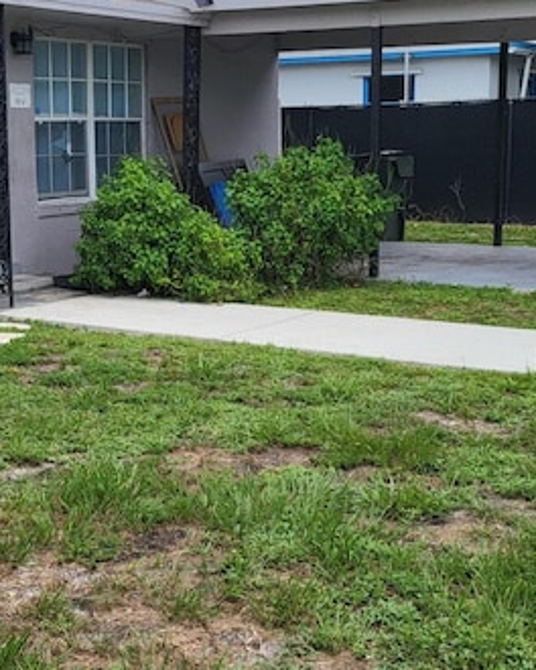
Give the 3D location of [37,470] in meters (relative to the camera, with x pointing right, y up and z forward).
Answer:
(-1.08, -0.63, 5.29)

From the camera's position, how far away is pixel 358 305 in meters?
10.4

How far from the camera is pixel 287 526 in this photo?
4572 millimetres

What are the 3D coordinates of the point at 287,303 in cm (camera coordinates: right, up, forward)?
(16, 29, 1047)

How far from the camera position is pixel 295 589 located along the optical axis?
4.00m

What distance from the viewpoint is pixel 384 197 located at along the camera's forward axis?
11.9 meters

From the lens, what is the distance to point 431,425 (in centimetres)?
617

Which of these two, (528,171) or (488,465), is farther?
(528,171)

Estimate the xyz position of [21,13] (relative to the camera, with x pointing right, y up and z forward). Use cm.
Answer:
(-232, 303, 1044)

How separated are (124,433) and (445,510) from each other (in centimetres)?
180

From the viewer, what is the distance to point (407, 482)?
5.20 metres

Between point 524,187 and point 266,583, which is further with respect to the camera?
point 524,187

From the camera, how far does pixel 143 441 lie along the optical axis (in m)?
5.72

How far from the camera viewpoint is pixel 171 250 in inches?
418

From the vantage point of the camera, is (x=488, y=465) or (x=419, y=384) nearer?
(x=488, y=465)

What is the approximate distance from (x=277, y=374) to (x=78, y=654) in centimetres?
396

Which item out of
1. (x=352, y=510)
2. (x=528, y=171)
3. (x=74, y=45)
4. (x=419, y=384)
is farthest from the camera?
(x=528, y=171)

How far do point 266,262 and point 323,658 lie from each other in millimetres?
7748

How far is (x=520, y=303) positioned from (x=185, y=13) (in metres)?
4.69

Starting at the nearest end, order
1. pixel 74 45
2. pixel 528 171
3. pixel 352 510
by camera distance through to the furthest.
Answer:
pixel 352 510
pixel 74 45
pixel 528 171

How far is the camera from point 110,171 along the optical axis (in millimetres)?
12686

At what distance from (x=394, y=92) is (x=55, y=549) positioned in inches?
881

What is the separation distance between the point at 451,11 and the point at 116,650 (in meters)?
9.28
